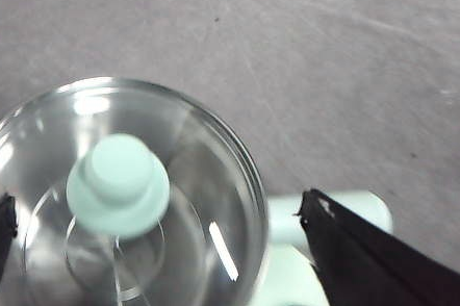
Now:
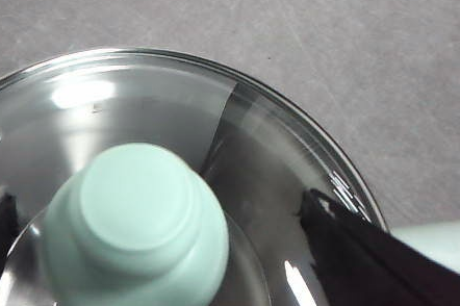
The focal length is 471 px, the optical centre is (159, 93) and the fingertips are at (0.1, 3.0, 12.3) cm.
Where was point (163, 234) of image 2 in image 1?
[134, 179]
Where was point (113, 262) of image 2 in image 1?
[109, 192]
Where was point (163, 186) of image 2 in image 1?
[134, 155]
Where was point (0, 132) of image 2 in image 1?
[43, 126]
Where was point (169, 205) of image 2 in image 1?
[137, 165]
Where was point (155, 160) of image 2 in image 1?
[131, 143]
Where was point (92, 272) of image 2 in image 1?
[97, 198]
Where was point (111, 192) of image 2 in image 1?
[108, 157]
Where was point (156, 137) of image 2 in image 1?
[133, 134]
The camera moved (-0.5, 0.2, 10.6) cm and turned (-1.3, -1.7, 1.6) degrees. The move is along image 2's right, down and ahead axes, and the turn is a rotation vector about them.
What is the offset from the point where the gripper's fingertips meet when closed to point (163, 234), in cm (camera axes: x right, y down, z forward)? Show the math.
In image 1: (134, 179)
Lens distortion: small
Without the rotation = (134, 179) rotated by (1.3, 1.7, -1.6) degrees = (150, 168)
Parallax in y = 168 - 234 = -66 px
Pixels from centre = 168 - 93 = 75 px
Depth = (focal length * move down - pixels from centre * move ahead) / parallax = (471 * 0.2 - 75 * 10.6) / (-66) = (94.2 - 795) / (-66) = -700.8 / (-66) = 10.6 cm
Right of the camera = (x - centre x) * depth / focal length = (163 - 159) * 10.6 / 471 = 0.1 cm
Down from the camera = (y - centre y) * depth / focal length = (234 - 93) * 10.6 / 471 = 3.2 cm
From the fingertips = (right, down, depth) - fingertips = (0.1, 3.2, 10.6) - (0.1, 3.0, 12.3) = (0.0, 0.2, -1.7) cm
Is that point where the fingertips would close? yes
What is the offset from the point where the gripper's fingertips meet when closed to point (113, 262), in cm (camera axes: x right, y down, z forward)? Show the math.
In image 1: (109, 192)
Lens distortion: small
Without the rotation = (109, 192) rotated by (1.3, 1.7, -1.6) degrees = (126, 182)
Parallax in y = 182 - 262 = -80 px
Pixels from centre = 182 - 93 = 89 px
Depth = (focal length * move down - pixels from centre * move ahead) / parallax = (471 * 0.2 - 89 * 10.6) / (-80) = (94.2 - 943.4) / (-80) = -849.2 / (-80) = 10.6 cm
Right of the camera = (x - centre x) * depth / focal length = (113 - 159) * 10.6 / 471 = -1.0 cm
Down from the camera = (y - centre y) * depth / focal length = (262 - 93) * 10.6 / 471 = 3.8 cm
From the fingertips = (right, down, depth) - fingertips = (-1.0, 3.8, 10.6) - (0.1, 3.0, 12.3) = (-1.1, 0.8, -1.7) cm
Is that point where the fingertips would close? yes
